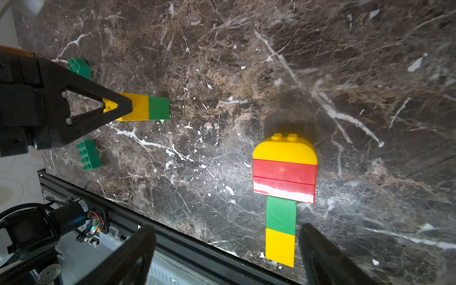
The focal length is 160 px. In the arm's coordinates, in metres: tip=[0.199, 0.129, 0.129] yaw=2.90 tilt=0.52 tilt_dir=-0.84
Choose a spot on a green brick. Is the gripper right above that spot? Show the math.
Green brick: at (281, 208)
Going straight down, the gripper lands at: (264, 176)
Gap right in the picture ≈ 0.020 m
Gap up in the picture ≈ -0.031 m
Picture right, in the arm's axes = (cos(yaw), sin(yaw)) = (cos(2.90), sin(2.90)) = (-0.971, 0.239)
Picture up, in the arm's axes = (-sin(yaw), cos(yaw)) = (-0.239, -0.971)
Move = gap right * picture right + gap up * picture up = 0.020 * (-0.971, 0.239) + (-0.031) * (-0.239, -0.971) = (-0.012, 0.035) m
Goal = tip + move = (0.199, 0.129) + (-0.012, 0.035) = (0.187, 0.164) m
Length of the move = sqrt((-0.012)^2 + 0.035^2) = 0.037 m
Lined up (within 0.02 m)? 0.037 >= 0.02, so no
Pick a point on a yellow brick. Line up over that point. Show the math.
Yellow brick: at (279, 240)
Going straight down, the gripper lands at: (264, 176)
Gap right in the picture ≈ 0.020 m
Gap up in the picture ≈ -0.069 m
Picture right, in the arm's axes = (cos(yaw), sin(yaw)) = (cos(2.90), sin(2.90)) = (-0.971, 0.239)
Picture up, in the arm's axes = (-sin(yaw), cos(yaw)) = (-0.239, -0.971)
Move = gap right * picture right + gap up * picture up = 0.020 * (-0.971, 0.239) + (-0.069) * (-0.239, -0.971) = (-0.003, 0.072) m
Goal = tip + move = (0.199, 0.129) + (-0.003, 0.072) = (0.196, 0.201) m
Length of the move = sqrt((-0.003)^2 + 0.072^2) = 0.072 m
Lined up already (within 0.02 m)? 0.072 >= 0.02, so no
